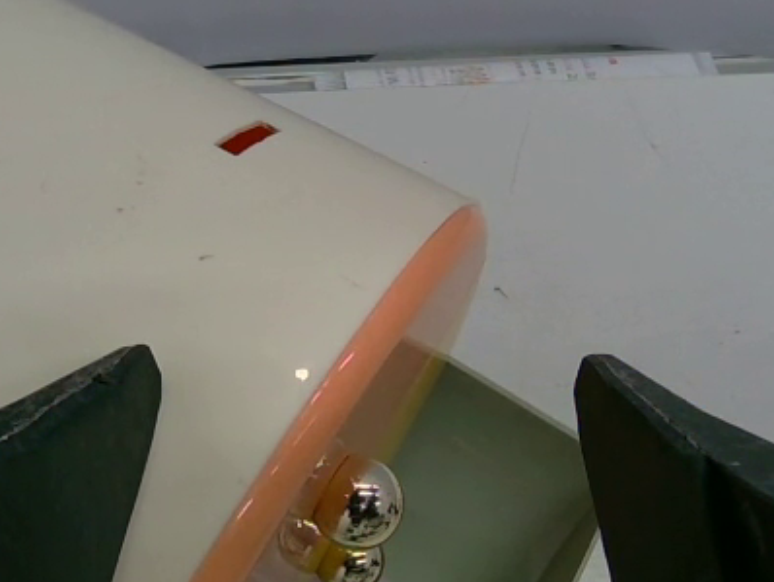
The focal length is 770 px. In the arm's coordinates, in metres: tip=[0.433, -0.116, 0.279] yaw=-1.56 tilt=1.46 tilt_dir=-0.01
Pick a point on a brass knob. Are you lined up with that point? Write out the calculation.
Brass knob: at (349, 569)
Going straight down, the gripper lands at: (359, 389)
Offset right in the picture ≈ 0.009 m
Offset up in the picture ≈ -0.012 m
Picture right, in the arm's axes = (cos(yaw), sin(yaw)) = (cos(-1.56), sin(-1.56)) = (0.011, -1.000)
Picture up, in the arm's axes = (-sin(yaw), cos(yaw)) = (1.000, 0.011)
Move = offset right * picture right + offset up * picture up = 0.009 * (0.011, -1.000) + (-0.012) * (1.000, 0.011) = (-0.012, -0.009) m
Target = tip + move = (0.433, -0.116) + (-0.012, -0.009) = (0.421, -0.125) m
Length of the move = sqrt((-0.012)^2 + (-0.009)^2) = 0.015 m
Lined up (within 0.02 m)? 0.015 < 0.02, so yes
